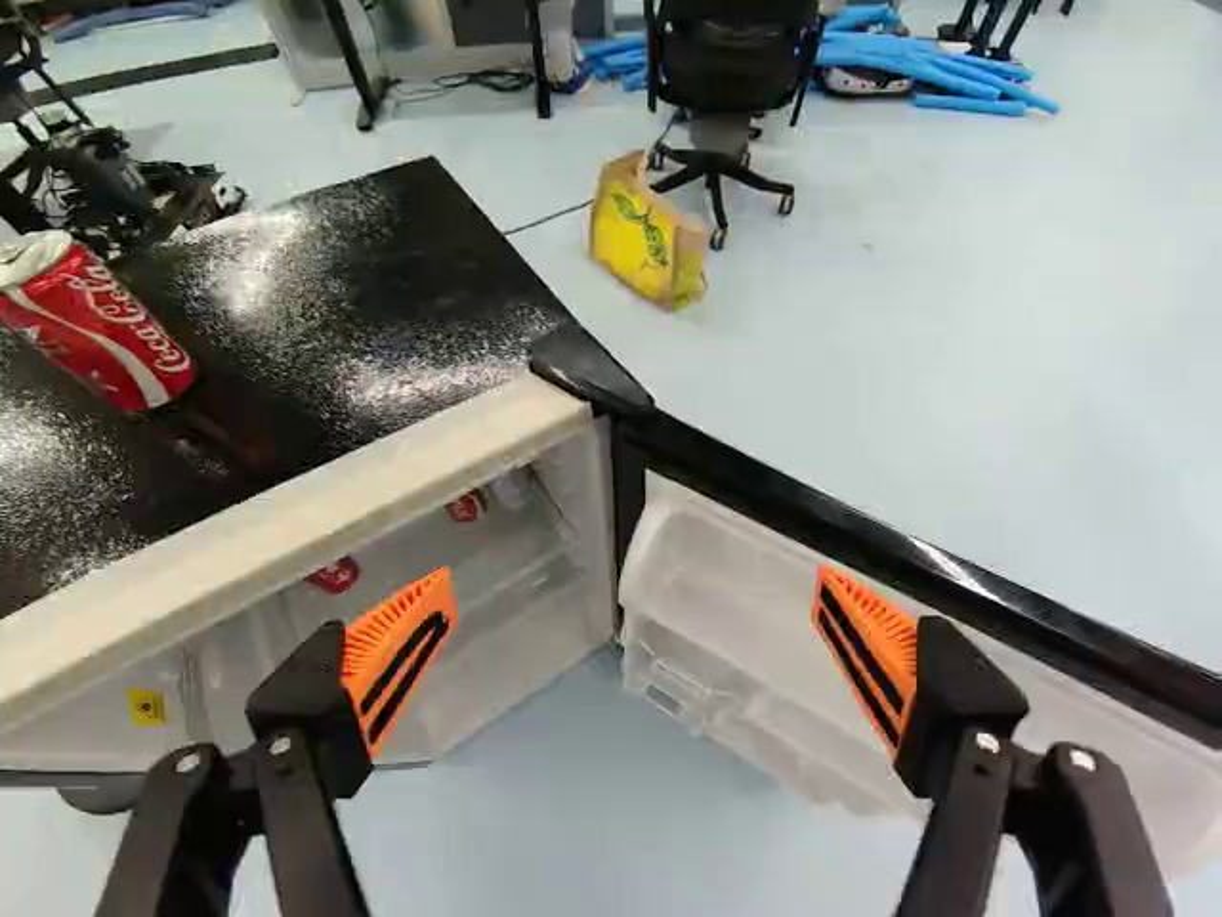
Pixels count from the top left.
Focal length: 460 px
[request] If the photo were flipped vertically, which side would the red can seen at x=128, y=348 be on, left or right?
[reply] left
[request] Which side of centre, right or left, is the only one the red can seen at x=128, y=348 is present in?
[reply] left
